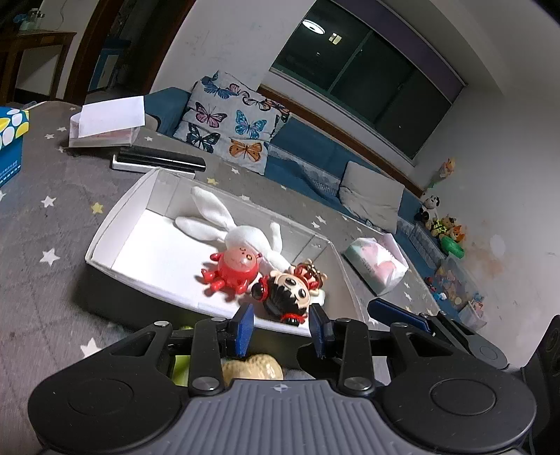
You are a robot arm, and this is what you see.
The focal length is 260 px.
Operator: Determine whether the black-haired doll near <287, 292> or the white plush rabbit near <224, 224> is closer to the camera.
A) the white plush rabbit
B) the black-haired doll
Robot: B
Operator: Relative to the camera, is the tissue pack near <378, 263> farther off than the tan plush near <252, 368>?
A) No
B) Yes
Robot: B
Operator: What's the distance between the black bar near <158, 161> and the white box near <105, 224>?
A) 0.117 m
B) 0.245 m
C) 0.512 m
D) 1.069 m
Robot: B
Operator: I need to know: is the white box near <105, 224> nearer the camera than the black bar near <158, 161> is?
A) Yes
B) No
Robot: A
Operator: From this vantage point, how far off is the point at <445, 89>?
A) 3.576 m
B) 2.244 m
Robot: B
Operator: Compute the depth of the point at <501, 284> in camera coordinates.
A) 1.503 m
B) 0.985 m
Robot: A
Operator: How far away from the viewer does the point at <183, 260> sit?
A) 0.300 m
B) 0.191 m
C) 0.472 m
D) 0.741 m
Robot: A
